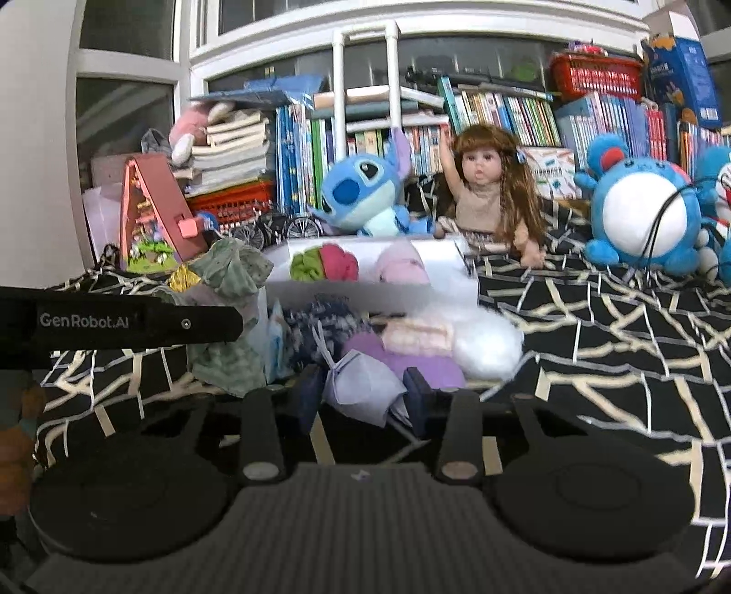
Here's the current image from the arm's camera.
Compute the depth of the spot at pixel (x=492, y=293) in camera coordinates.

approximately 37.8 centimeters

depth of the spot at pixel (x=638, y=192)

approximately 36.7 centimeters

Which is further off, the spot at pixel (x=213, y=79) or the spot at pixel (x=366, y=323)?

the spot at pixel (x=213, y=79)

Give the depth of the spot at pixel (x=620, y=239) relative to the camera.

approximately 40.5 centimeters

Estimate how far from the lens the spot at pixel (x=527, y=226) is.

approximately 47.8 centimeters

